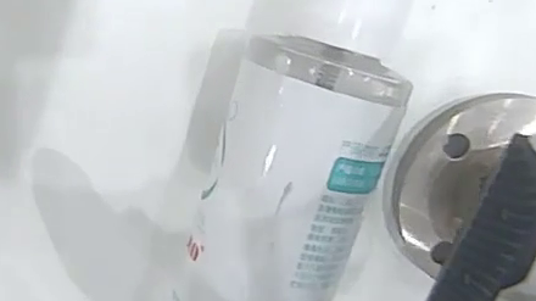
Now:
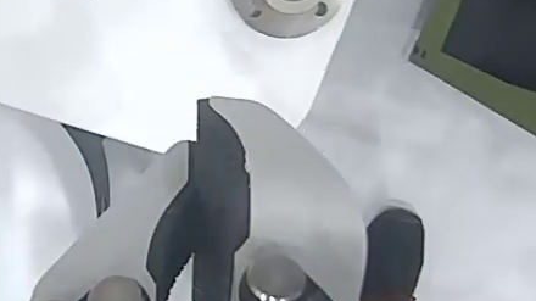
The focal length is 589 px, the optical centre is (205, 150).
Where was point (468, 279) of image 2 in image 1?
out of view
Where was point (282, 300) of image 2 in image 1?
moved
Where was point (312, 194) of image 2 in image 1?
moved
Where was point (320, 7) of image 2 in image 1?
out of view
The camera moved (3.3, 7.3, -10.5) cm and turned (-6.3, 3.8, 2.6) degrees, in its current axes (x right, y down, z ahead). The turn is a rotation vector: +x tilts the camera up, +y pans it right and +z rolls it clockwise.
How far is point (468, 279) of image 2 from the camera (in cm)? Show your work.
Same point in image 1: out of view, so can't triangulate
Depth ~ 105.3 cm
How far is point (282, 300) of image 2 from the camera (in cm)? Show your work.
Same point in image 1: it moved, so can't triangulate
Depth ~ 8.4 cm
